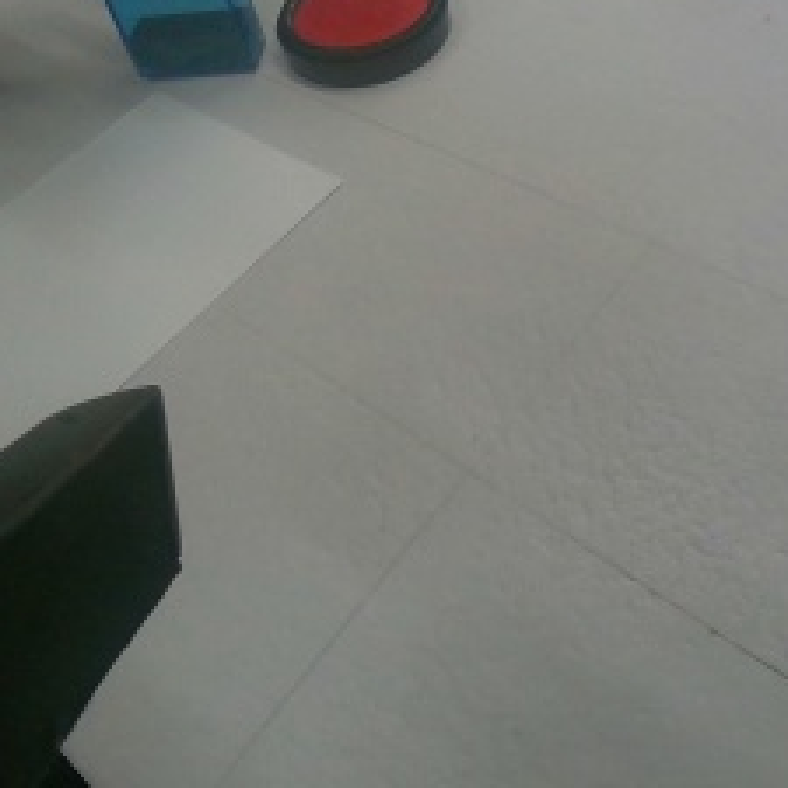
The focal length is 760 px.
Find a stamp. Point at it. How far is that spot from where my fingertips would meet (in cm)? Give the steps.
Where the fingertips would meet: pixel (535, 411), depth ≈ 11.2 cm
Stamp: pixel (194, 15), depth ≈ 28.6 cm
Ahead = object depth - fingertip depth = 28.6 - 11.2 = 17.4 cm
Right of the fingertips ≈ -11.5 cm
Down from the fingertips ≈ -13.9 cm
Straight-line distance = sqrt(ahead^2 + right^2 + down^2) = sqrt(17.4^2 + (-11.5)^2 + (-13.9)^2) = 25.1 cm
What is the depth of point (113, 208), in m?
0.27
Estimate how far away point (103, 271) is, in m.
0.25
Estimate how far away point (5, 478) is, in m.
0.07
